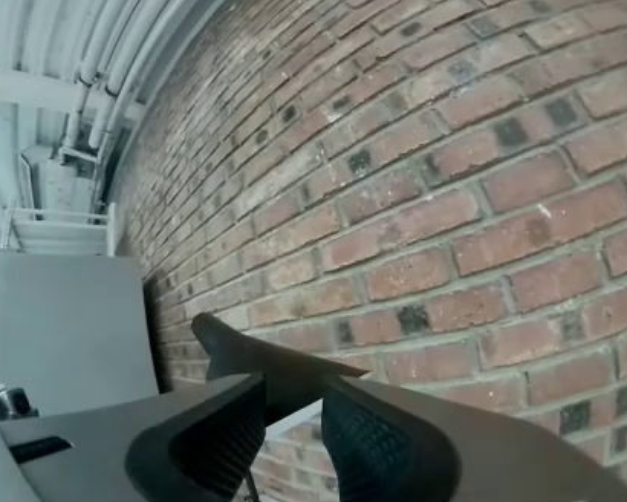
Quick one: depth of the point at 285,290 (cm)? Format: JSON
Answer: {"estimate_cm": 40.6}
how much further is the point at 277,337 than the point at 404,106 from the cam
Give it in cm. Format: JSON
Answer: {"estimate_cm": 11.1}
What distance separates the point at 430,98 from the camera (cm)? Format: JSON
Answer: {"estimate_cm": 27.5}
